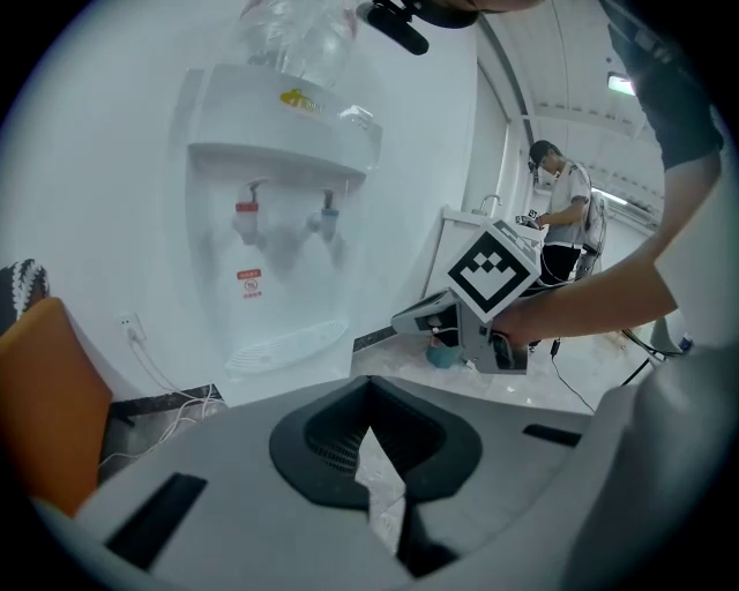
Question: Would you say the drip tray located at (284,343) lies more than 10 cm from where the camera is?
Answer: Yep.

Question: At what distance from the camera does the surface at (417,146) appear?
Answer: 59.7 cm.

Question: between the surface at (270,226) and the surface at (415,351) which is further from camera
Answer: The surface at (415,351).

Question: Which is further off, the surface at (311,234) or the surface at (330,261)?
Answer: The surface at (330,261).

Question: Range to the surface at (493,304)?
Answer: 13.1 cm.

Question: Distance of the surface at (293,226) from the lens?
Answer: 24.2 cm.

